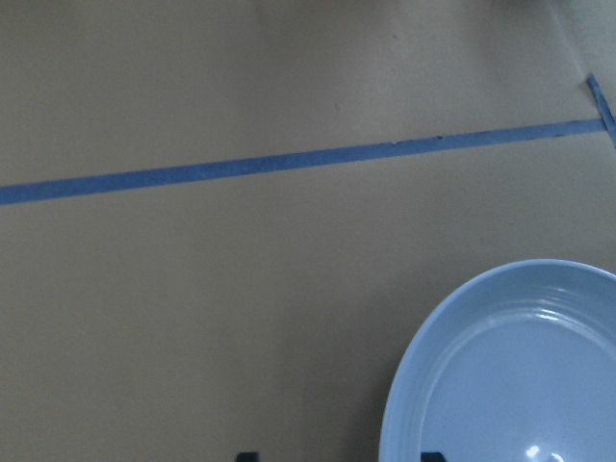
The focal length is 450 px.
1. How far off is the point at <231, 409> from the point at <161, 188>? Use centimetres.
Roughly 11.4 centimetres.
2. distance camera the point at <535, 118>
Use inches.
I'd estimate 11.7 inches.
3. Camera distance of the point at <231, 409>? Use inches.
Looks like 8.0 inches.
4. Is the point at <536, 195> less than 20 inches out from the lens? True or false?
True.
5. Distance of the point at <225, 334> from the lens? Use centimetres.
That's 21.4 centimetres.
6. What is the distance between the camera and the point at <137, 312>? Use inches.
Approximately 8.2 inches.
